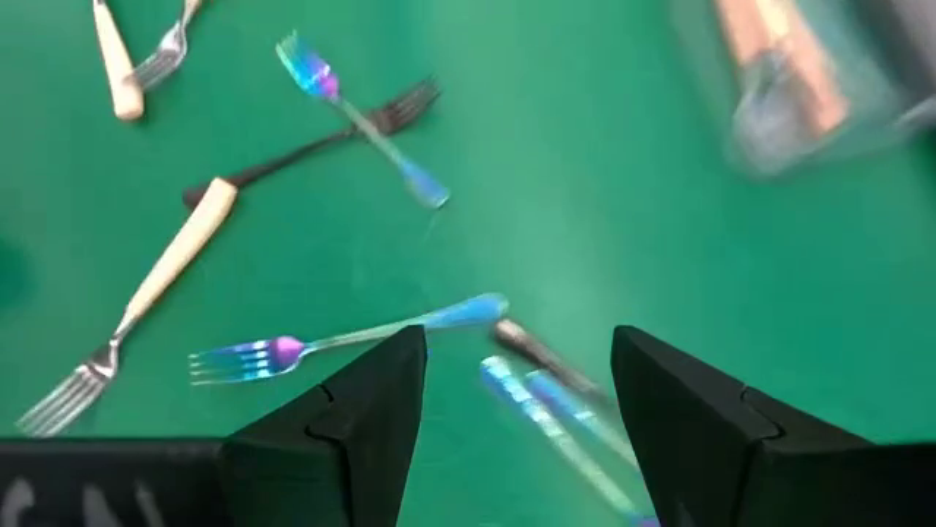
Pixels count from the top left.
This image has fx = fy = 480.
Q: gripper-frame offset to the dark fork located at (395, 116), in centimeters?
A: The gripper should go 7.2 cm left, 3.6 cm up and 29.4 cm forward.
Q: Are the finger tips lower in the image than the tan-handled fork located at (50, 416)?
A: No.
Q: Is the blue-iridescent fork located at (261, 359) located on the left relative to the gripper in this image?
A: yes
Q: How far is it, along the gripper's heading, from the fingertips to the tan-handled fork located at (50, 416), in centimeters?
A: 16.7 cm.
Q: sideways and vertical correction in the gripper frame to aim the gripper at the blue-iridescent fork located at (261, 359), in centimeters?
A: Shift 15.8 cm left and 11.9 cm down.
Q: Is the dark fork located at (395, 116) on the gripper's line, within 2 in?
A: no
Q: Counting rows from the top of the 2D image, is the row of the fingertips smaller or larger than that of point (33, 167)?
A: The row number is larger for the fingertips.
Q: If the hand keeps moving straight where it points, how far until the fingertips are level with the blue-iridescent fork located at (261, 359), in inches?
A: Looks like 7.4 in.
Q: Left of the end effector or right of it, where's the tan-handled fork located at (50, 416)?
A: Going by the photo, left.
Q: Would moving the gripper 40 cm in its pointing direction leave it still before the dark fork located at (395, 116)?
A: no
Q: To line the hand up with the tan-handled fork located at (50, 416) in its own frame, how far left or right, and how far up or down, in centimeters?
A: Shift 29.9 cm left and 15.2 cm down.
